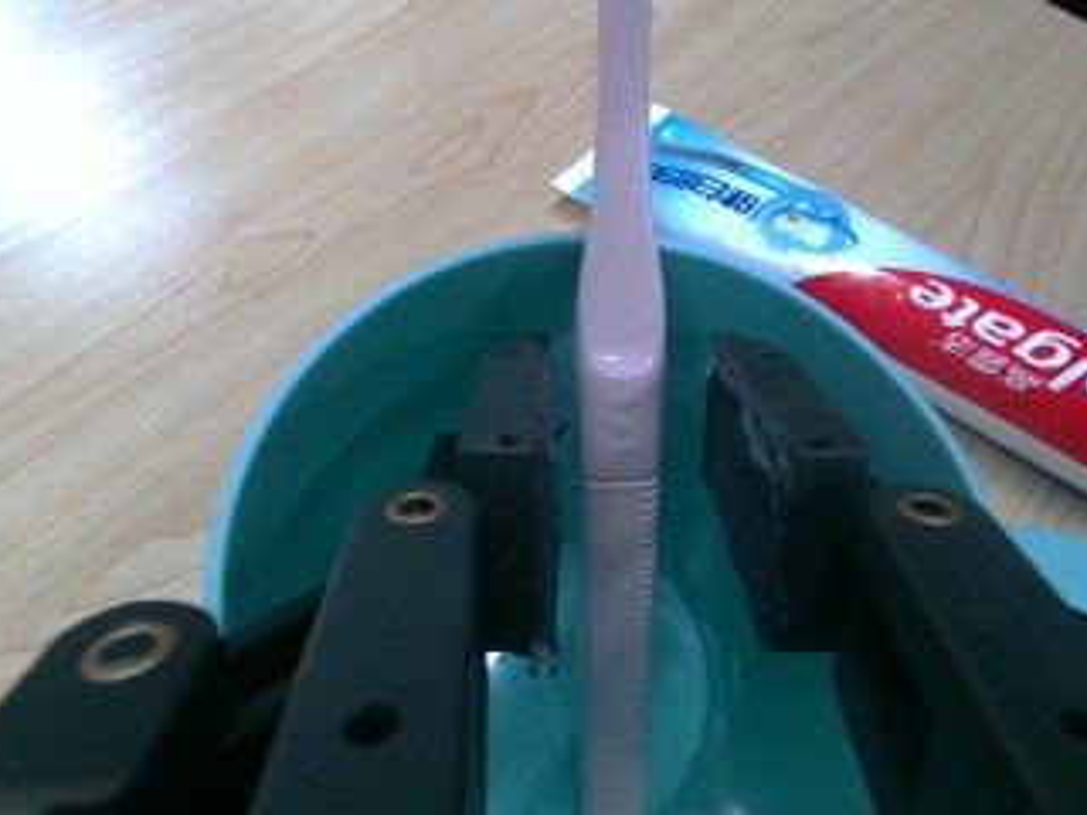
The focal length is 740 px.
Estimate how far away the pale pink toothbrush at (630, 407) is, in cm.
9.1
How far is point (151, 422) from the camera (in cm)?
18.8
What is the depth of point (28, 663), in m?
0.158
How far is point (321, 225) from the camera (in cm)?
22.5
